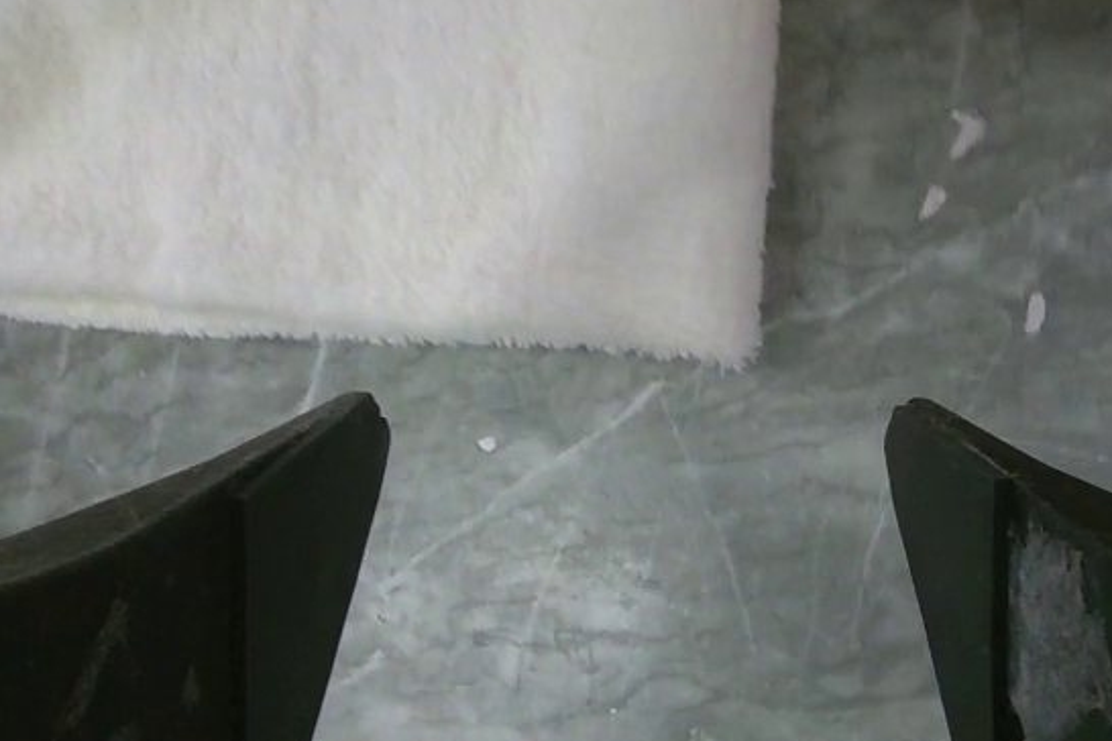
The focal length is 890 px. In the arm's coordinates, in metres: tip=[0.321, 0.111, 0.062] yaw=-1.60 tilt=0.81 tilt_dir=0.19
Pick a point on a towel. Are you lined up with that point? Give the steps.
Towel: pixel (241, 80)
Where the gripper would land if lowered straight down: (697, 371)
Error right in the picture ≈ -0.101 m
Error up in the picture ≈ 0.066 m
Picture right, in the arm's axes = (cos(yaw), sin(yaw)) = (cos(-1.60), sin(-1.60)) = (-0.029, -1.000)
Picture up, in the arm's axes = (-sin(yaw), cos(yaw)) = (1.000, -0.029)
Move = error right · picture right + error up · picture up = -0.101 · (-0.029, -1.000) + 0.066 · (1.000, -0.029) = (0.069, 0.099) m
Target = tip + move = (0.321, 0.111) + (0.069, 0.099) = (0.390, 0.210) m
Distance to move = √(0.069² + 0.099²) = 0.121 m
Lined up (within 0.02 m)? 0.121 ≥ 0.02, so no
